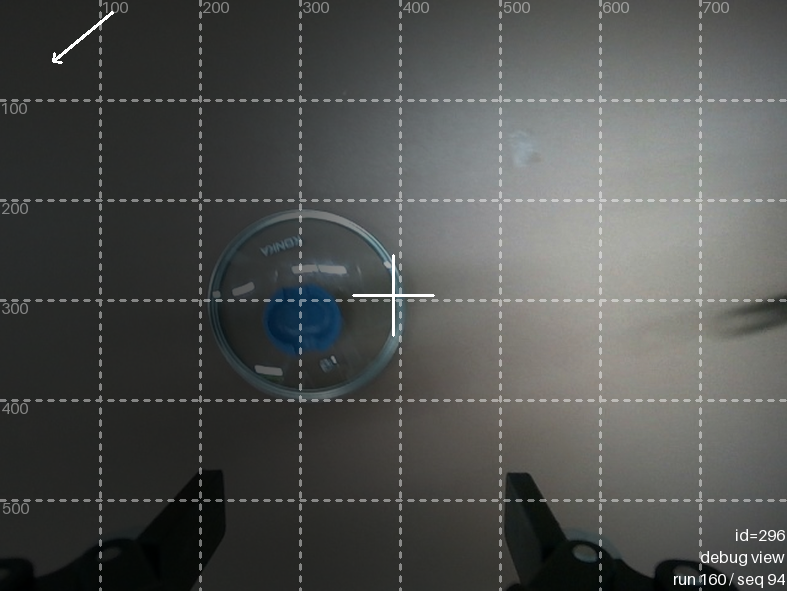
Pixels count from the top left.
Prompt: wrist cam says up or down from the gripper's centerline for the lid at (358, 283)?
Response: up

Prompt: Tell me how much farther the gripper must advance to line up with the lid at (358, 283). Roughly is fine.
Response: 27 cm

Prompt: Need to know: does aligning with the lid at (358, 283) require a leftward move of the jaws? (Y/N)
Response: Y

